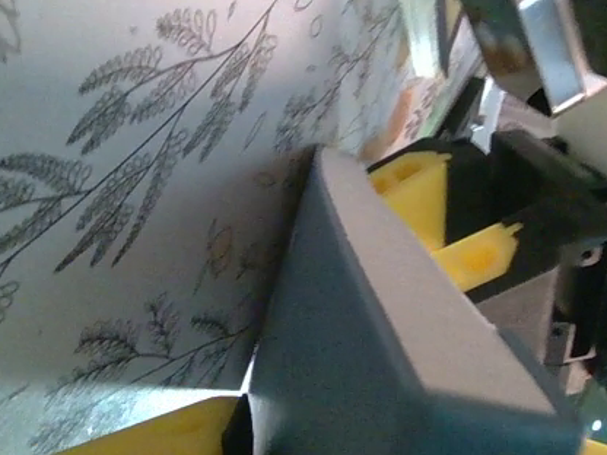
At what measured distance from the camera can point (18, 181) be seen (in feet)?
0.262

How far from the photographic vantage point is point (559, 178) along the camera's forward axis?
0.165 metres

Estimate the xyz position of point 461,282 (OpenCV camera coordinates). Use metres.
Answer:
(0.040, 0.014, 0.144)

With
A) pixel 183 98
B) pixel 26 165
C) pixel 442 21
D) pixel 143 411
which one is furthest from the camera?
pixel 442 21

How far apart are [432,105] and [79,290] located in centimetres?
25.5

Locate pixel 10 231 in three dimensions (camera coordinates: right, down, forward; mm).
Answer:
(-42, 0, 82)

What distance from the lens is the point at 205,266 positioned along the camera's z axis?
0.139 metres

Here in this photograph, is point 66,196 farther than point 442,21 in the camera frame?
No

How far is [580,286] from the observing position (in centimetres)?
15.4

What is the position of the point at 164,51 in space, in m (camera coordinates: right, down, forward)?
(-0.024, -0.030, 0.097)

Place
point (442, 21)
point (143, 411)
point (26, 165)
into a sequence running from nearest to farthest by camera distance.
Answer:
point (26, 165)
point (143, 411)
point (442, 21)

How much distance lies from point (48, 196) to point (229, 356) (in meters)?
0.101

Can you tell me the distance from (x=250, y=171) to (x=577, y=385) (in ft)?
0.407

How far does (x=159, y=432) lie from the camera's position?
78mm

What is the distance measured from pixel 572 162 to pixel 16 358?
0.543ft

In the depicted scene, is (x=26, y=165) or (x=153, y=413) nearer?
(x=26, y=165)

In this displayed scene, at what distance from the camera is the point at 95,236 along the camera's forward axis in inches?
3.90

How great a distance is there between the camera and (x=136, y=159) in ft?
0.333

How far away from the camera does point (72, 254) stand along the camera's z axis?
0.312 feet

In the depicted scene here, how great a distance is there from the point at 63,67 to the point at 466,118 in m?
0.347

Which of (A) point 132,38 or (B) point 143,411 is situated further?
(B) point 143,411

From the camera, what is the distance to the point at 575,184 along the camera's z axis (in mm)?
163

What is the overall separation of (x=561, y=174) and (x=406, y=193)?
0.049m
